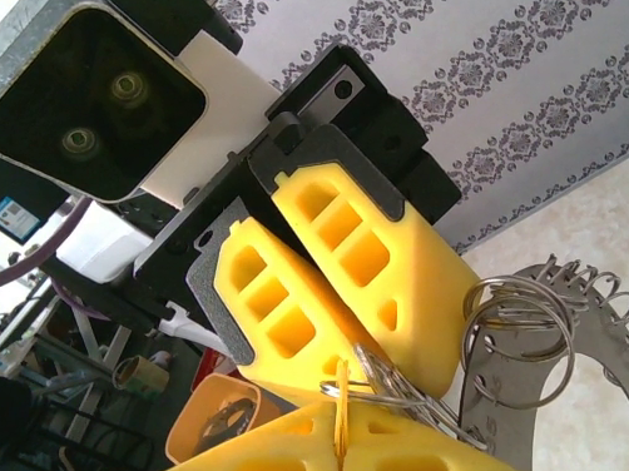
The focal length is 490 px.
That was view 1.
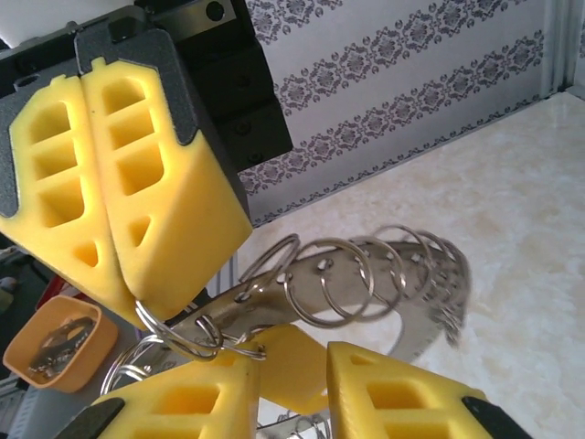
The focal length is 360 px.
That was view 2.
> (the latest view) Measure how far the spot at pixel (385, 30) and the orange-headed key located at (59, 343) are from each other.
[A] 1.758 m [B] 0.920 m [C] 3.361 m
B
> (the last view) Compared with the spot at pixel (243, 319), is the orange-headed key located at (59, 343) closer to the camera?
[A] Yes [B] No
B
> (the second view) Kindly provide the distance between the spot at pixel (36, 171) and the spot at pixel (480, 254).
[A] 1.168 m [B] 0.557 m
B
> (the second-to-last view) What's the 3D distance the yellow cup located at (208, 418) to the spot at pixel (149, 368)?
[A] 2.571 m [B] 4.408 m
A
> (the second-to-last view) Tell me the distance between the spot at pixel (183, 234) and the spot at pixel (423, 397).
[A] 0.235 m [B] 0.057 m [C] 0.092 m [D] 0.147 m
C
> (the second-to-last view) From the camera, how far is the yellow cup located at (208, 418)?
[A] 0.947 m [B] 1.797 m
A
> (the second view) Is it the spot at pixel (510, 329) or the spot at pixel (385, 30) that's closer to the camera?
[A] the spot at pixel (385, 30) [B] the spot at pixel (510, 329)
B
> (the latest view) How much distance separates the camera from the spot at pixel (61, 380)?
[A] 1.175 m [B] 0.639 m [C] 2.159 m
B
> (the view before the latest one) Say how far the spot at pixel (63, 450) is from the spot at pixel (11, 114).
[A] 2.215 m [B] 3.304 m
B
